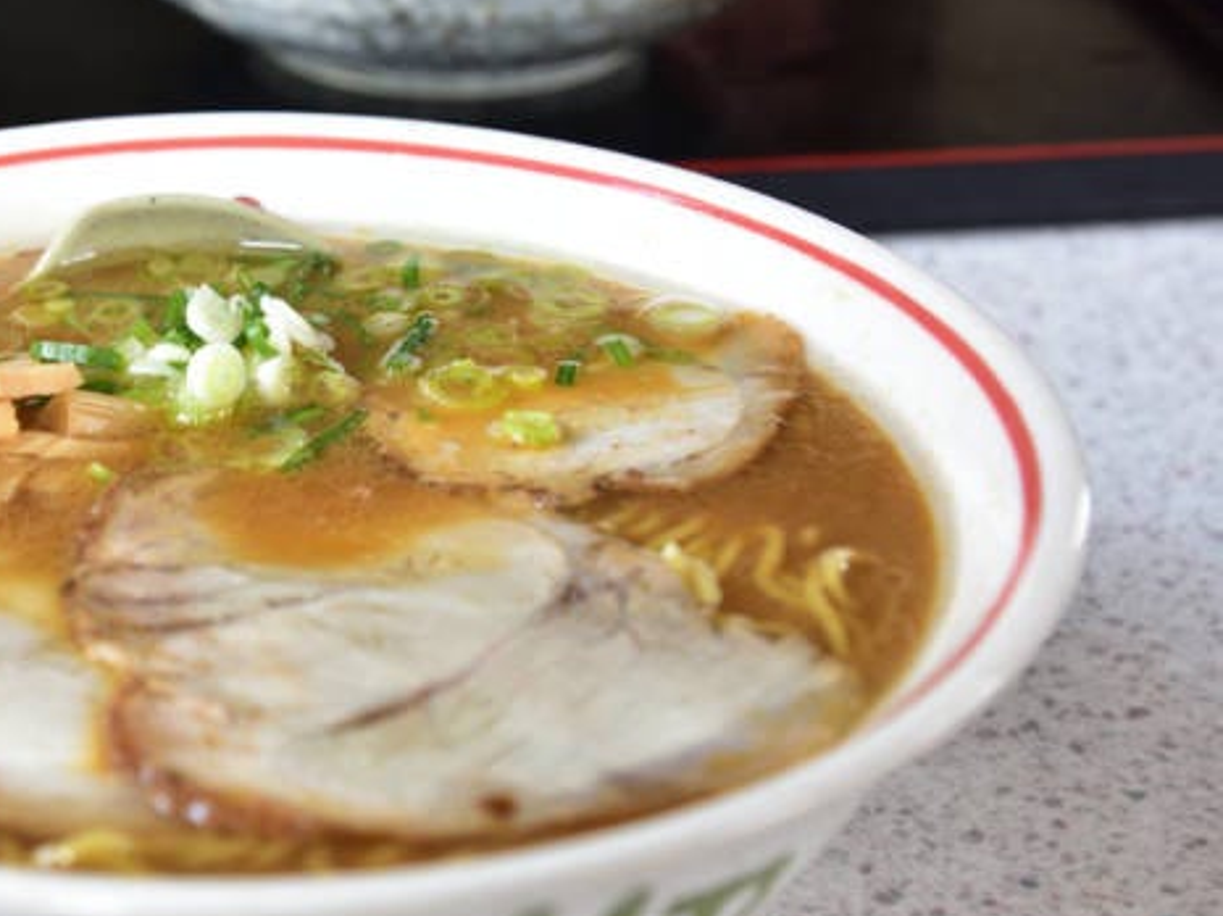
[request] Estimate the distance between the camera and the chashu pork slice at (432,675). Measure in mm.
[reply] About 393 mm.
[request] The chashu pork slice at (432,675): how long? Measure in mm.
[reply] About 90 mm.
